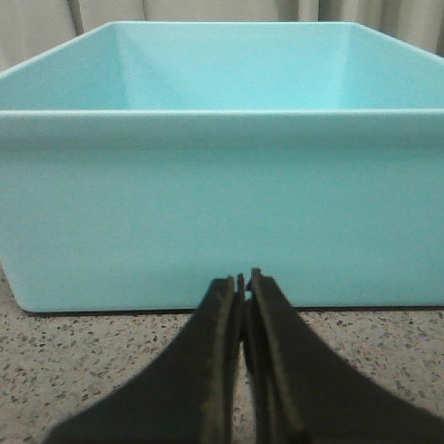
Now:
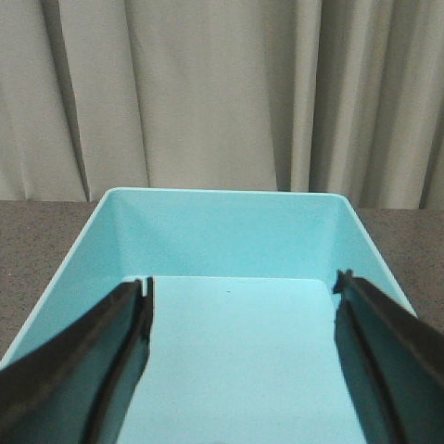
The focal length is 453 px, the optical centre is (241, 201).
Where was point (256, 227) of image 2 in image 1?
[263, 63]
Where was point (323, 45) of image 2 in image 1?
out of view
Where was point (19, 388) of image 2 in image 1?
on the gripper
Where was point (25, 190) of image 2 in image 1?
hidden
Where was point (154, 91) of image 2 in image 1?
out of view
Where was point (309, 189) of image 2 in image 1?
hidden
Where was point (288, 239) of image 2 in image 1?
[297, 76]
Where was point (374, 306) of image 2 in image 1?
on the gripper
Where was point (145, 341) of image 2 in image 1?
on the gripper
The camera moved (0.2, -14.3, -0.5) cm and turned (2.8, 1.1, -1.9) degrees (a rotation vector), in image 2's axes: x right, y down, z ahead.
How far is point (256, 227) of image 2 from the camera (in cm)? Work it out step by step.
Match in image 1: (263, 63)
Lens distortion: small
With the camera's turn undone = (263, 63) rotated by (-2.8, -1.1, 1.9) degrees = (258, 88)
Parallax in y = 88 - 227 = -139 px
Pixels from centre = 88 - 201 = -113 px
Depth = (focal length * move down - pixels from centre * move ahead) / parallax = (453 * (-14.3) - (-113) * (-0.5)) / (-139) = (-6477.9 - 56.5) / (-139) = -6534.4 / (-139) = 47.0 cm
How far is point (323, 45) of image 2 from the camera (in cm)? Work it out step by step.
Match in image 1: out of view, so can't triangulate
Depth: about 61.9 cm
